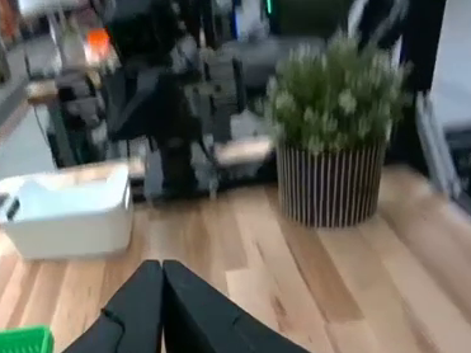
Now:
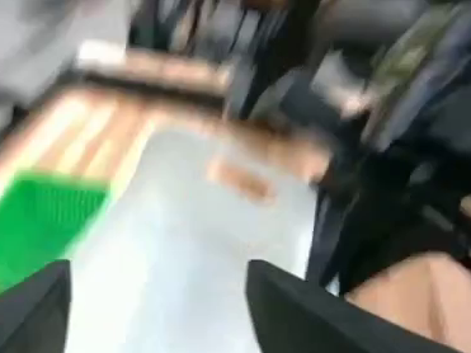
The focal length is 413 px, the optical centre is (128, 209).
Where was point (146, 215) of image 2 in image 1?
hidden
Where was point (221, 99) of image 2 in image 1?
[139, 190]
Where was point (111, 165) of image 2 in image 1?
[48, 298]
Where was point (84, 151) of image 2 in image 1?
[18, 293]
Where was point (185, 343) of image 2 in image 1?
out of view
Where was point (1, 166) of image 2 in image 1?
out of view
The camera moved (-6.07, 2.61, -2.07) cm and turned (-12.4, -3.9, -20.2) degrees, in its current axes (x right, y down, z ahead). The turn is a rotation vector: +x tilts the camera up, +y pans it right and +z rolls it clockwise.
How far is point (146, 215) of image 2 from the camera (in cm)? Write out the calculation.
Match in image 1: hidden, so can't triangulate
Estimated depth ≈ 52.7 cm
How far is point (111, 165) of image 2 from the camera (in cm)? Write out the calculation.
Match in image 1: (48, 298)
Lens distortion: small
Corrected for the turn = (48, 298) rotated by (12.4, 3.9, 20.2) degrees = (68, 181)
Parallax in x = 68 − 111 = -43 px
Pixels from centre = 68 − 128 = -60 px
Depth = (focal length × move right − pixels from centre × move ahead) ÷ parallax = (413 × (-6.07) − (-60) × (-2.07)) ÷ (-43) = (-2506.91 − 124.2) ÷ (-43) = -2631.11 ÷ (-43) = 61.2 cm
